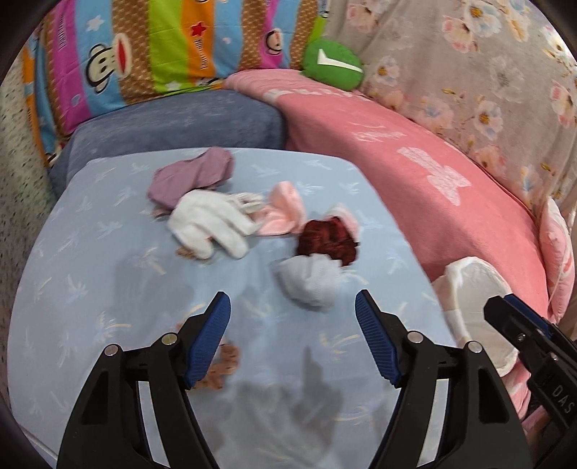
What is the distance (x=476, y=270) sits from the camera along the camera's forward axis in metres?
0.351

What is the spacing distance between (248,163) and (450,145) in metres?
0.974

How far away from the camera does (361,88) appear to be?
102.4cm

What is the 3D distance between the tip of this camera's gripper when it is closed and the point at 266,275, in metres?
0.129

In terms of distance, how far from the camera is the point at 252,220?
266 millimetres

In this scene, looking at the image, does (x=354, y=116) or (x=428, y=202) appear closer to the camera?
(x=428, y=202)

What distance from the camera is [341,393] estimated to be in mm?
177

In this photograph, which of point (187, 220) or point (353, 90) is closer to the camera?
point (187, 220)

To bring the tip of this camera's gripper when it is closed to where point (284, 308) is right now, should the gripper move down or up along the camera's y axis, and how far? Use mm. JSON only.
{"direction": "down", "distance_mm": 43}

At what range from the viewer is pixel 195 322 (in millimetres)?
83

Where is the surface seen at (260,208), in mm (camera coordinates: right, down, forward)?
(-40, -34, 266)

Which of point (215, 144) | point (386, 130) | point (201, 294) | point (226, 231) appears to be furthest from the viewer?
point (386, 130)

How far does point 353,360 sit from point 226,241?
0.195 metres

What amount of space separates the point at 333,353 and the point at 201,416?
0.148 meters

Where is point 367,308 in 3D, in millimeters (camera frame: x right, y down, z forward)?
(35, 35, 98)

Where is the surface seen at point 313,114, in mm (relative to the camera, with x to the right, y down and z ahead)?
(58, -359, 589)

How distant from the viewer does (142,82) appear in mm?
525

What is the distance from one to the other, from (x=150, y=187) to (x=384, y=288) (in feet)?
1.122

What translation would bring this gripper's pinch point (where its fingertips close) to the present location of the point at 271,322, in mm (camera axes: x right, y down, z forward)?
(-22, 55, 87)

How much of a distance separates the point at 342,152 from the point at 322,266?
0.422 meters

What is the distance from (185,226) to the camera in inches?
9.42

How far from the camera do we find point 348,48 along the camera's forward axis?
90.4cm

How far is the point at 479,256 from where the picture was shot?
357mm

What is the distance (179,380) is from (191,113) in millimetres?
737

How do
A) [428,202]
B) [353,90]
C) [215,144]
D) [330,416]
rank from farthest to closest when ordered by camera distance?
[353,90], [215,144], [428,202], [330,416]

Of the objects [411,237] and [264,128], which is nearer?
[411,237]

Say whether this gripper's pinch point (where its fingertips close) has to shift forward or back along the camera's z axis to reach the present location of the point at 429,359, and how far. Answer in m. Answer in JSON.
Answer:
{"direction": "back", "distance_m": 0.073}
